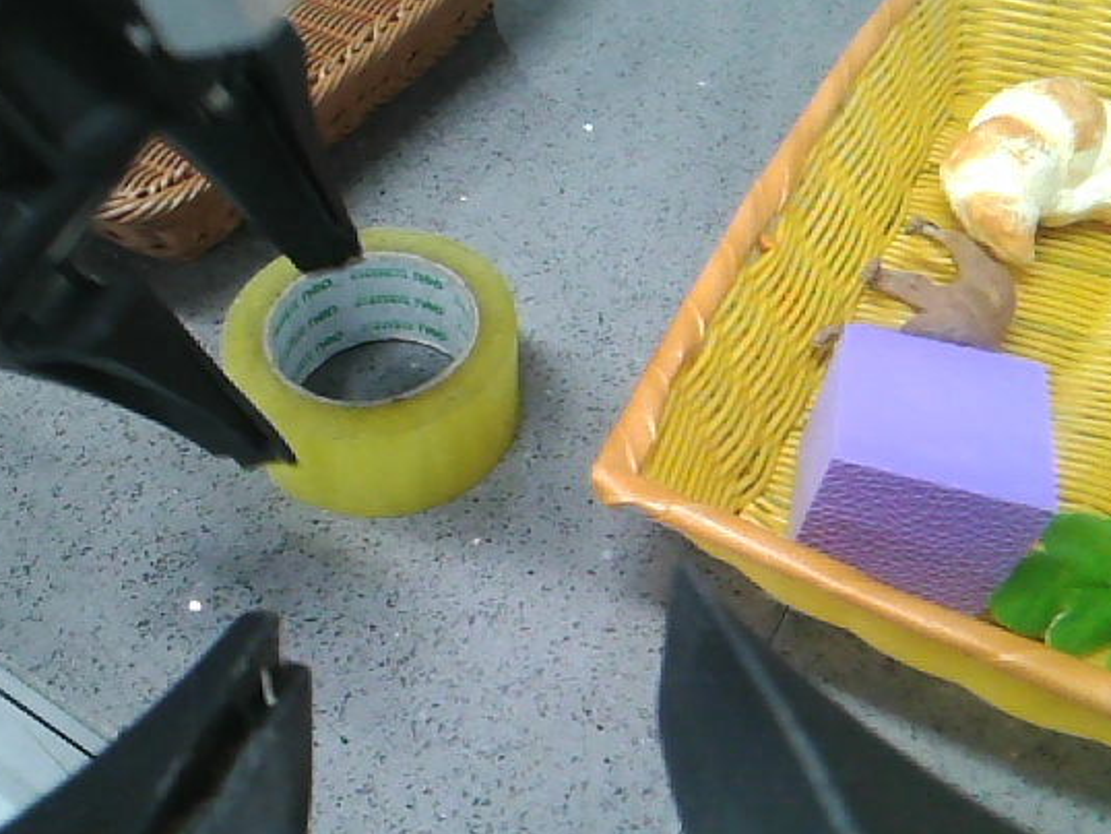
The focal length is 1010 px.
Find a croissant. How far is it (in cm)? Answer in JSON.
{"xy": [1039, 159], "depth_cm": 41.4}
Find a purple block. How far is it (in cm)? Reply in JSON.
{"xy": [926, 486], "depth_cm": 28.6}
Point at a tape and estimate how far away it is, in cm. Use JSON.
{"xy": [397, 455], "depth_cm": 35.4}
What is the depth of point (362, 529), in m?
0.378
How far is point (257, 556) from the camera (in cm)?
37.2
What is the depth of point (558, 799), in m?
0.308
